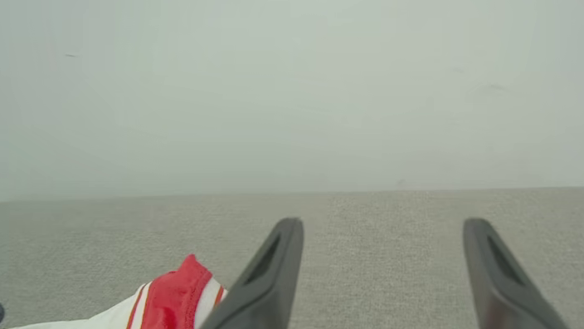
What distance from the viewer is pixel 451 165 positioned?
24.80 inches

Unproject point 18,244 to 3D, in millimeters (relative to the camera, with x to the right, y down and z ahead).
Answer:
(-297, 90, 497)

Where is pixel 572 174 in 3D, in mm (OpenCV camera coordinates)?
(450, 12, 579)

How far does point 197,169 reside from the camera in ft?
2.478

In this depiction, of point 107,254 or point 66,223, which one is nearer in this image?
point 107,254

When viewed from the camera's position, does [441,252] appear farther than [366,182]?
No

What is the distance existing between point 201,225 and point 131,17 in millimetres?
374

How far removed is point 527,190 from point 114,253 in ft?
1.492

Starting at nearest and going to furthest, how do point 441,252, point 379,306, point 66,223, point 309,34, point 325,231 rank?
point 379,306, point 441,252, point 325,231, point 66,223, point 309,34

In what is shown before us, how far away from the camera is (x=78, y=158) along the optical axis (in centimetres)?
80.9

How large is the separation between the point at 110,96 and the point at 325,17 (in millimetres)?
379

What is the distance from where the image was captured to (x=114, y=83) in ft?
2.381

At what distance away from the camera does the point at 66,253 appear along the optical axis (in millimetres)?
455

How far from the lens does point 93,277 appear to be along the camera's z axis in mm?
403

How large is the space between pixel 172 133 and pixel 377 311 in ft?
1.774

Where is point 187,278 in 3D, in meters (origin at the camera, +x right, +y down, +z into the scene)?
(-0.074, 0.082, 0.301)

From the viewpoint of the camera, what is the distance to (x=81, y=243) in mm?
470

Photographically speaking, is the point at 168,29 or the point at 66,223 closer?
the point at 66,223

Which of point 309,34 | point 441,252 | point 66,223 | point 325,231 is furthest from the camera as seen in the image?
point 309,34

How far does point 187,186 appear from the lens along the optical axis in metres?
0.777

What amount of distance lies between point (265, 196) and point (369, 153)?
0.225 meters

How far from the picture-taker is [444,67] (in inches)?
22.59

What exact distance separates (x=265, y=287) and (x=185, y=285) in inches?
9.09
